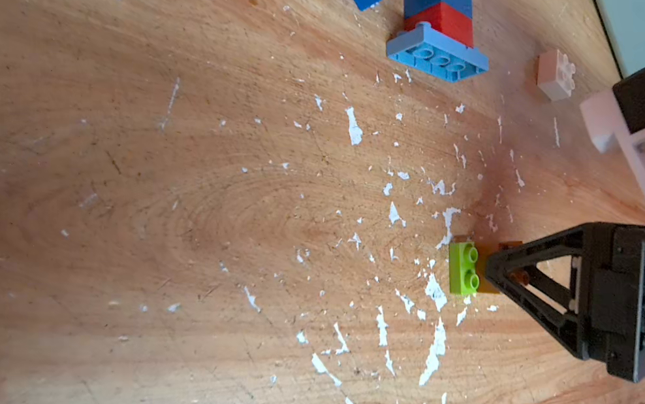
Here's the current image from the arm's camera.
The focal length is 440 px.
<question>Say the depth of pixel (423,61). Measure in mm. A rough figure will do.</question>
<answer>Its depth is about 275 millimeters.</answer>
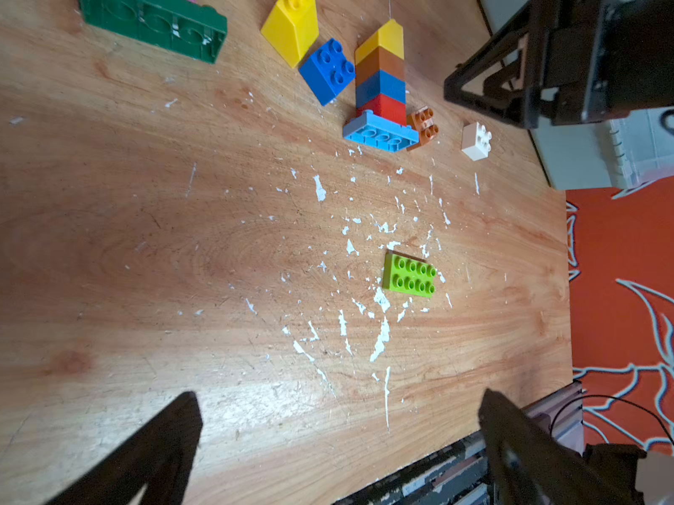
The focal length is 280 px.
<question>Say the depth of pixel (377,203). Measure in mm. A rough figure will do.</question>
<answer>Its depth is about 266 millimeters.</answer>
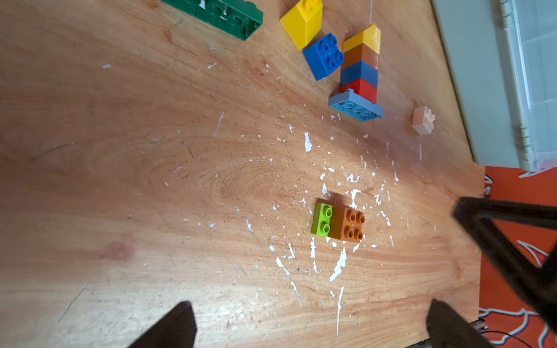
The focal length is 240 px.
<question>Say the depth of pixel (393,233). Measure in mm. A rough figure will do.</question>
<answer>Its depth is about 337 millimeters.</answer>
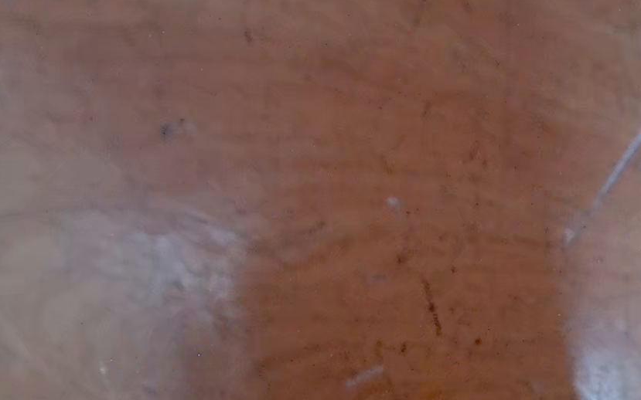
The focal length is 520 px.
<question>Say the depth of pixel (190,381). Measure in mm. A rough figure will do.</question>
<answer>Its depth is about 80 millimeters.</answer>
